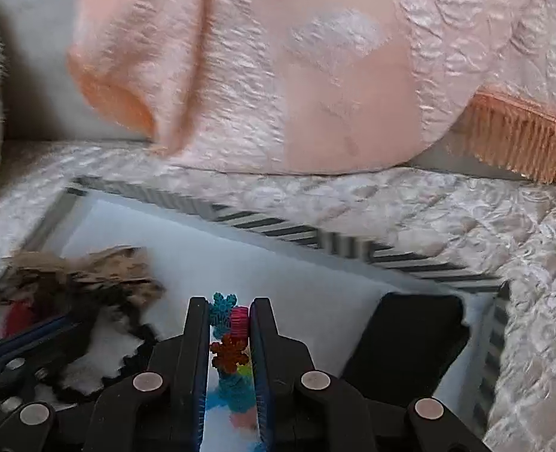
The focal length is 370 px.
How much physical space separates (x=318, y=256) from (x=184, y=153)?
0.554 ft

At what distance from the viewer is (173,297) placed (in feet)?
0.762

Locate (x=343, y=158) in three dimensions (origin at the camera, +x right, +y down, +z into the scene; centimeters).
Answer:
(4.7, -4.7, 25.4)

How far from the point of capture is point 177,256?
252 mm

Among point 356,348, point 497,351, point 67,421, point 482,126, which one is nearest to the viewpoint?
point 67,421

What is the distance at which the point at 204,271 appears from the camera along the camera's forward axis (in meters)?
0.240

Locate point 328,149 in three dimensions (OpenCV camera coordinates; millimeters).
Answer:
(36, -53, 254)

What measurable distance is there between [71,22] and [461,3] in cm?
35.7

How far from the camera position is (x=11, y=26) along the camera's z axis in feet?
1.010

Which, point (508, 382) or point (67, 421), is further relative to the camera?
point (508, 382)

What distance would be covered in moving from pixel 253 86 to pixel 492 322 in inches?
8.65

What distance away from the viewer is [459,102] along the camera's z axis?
0.607 feet

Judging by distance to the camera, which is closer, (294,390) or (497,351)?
(294,390)

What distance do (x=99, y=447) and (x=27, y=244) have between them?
0.262 meters

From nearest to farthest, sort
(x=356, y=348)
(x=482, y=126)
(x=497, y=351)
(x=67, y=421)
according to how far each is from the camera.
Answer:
(x=67, y=421)
(x=497, y=351)
(x=356, y=348)
(x=482, y=126)

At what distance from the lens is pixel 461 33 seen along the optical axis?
0.156 metres

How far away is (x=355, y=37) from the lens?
0.191m

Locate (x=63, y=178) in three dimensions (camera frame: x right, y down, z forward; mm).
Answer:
(-246, -55, 373)

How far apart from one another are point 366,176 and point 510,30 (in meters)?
0.154

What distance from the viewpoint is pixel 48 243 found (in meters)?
0.267

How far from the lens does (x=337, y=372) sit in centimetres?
18.4

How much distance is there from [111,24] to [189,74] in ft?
0.236
